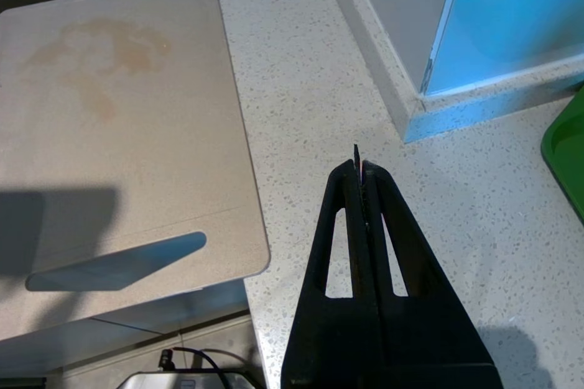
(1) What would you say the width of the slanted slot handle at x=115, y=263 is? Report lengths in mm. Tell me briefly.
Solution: Width-wise, the slanted slot handle at x=115, y=263 comes in at 32 millimetres.
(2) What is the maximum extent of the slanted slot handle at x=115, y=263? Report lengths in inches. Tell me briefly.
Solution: Measured end to end, the slanted slot handle at x=115, y=263 is approximately 5.3 inches.
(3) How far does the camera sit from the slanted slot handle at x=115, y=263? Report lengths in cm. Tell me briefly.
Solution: Measured from the camera, the slanted slot handle at x=115, y=263 is 34.5 centimetres away.
